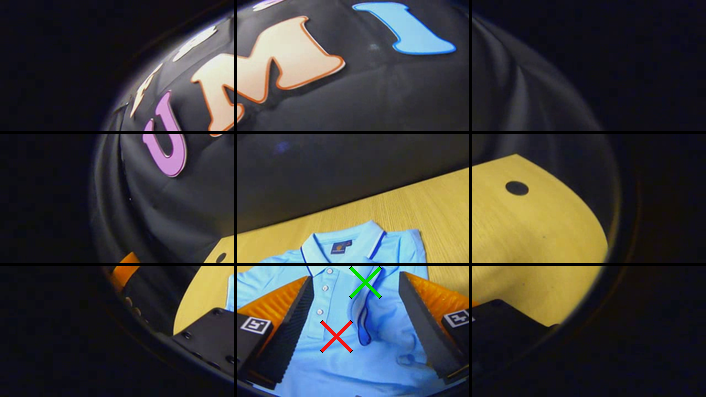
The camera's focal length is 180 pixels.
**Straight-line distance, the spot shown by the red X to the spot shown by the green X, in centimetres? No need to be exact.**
Between the spot shown by the red X and the spot shown by the green X, the distance is 10 centimetres.

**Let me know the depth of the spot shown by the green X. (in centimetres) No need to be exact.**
The spot shown by the green X has a depth from the camera of 22 centimetres.

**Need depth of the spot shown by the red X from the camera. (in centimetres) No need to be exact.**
Seen from the camera, the spot shown by the red X lies at a depth of 16 centimetres.

